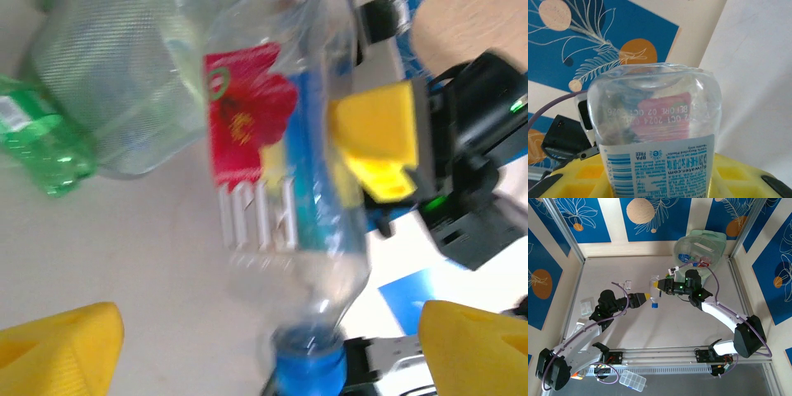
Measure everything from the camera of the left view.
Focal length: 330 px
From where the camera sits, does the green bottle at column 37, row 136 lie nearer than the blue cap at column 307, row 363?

no

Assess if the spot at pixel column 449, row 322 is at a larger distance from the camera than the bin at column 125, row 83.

no

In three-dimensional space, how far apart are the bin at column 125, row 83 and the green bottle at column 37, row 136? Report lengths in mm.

100 mm

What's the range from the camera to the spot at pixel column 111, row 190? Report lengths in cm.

41.8 cm

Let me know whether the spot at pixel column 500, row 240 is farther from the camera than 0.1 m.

yes

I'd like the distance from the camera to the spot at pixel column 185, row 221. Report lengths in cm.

50.9 cm

